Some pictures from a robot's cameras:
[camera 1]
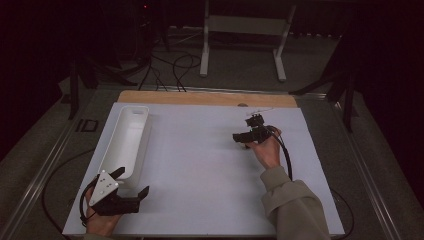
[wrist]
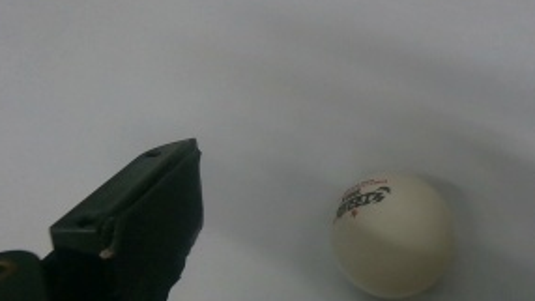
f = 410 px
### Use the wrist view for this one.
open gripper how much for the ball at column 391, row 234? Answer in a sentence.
That'd be about 3.7cm.

